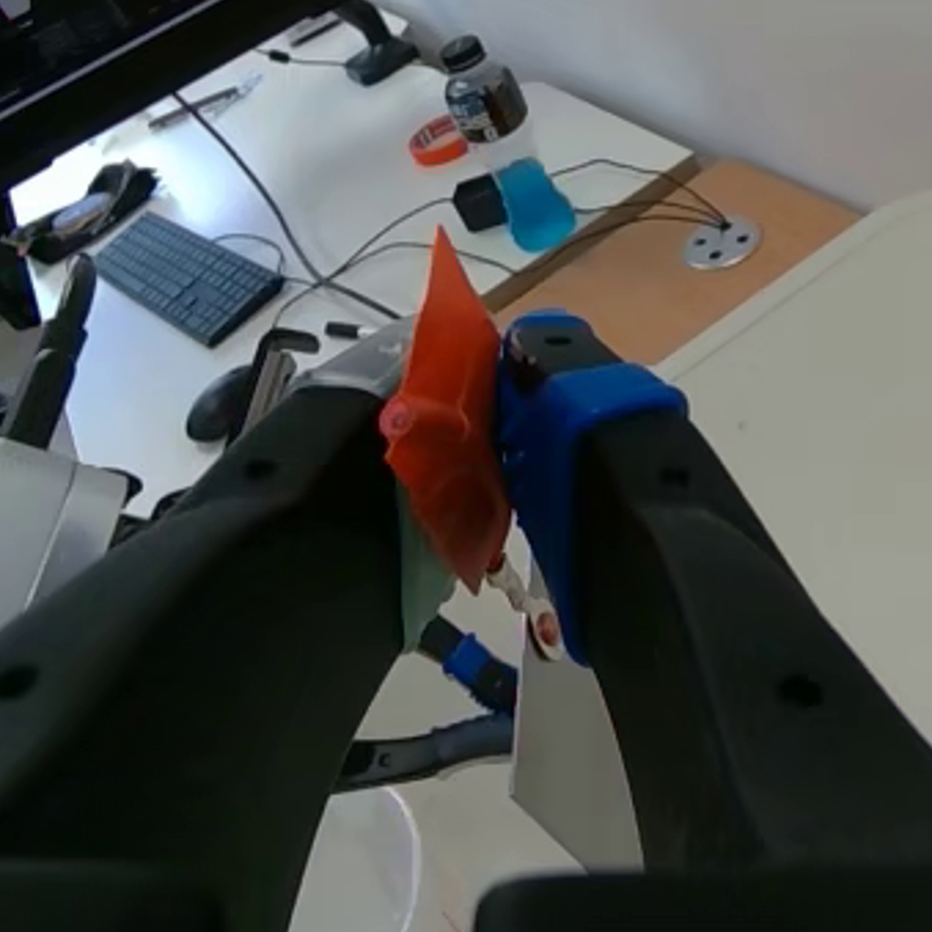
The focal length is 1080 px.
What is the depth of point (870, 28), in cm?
82.4
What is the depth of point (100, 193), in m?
1.569
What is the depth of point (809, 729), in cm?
6.2
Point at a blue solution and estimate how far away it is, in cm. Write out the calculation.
Pixel: (542, 221)
Opposite edges: (513, 164), (554, 245)
Size in pixels = √((554 − 513)² + (245 − 164)²) = 91 px
Real size ≈ 9.3 cm
Distance = focal length × real size / size in pixels = 1080 × 9.3 / 91 = 110.4 cm
